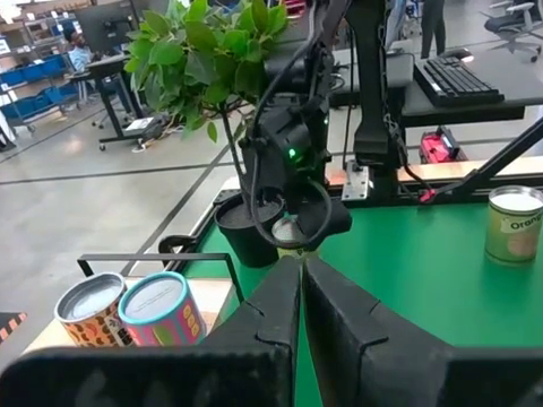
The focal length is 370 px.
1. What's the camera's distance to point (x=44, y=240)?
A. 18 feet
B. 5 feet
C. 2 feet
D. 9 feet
D
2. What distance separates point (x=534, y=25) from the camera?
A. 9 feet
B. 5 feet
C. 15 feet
C
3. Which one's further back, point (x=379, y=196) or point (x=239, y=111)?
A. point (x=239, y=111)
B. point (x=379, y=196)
B
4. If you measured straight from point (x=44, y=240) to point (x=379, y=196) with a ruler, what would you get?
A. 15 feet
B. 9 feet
B
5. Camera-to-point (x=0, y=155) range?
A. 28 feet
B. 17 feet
B
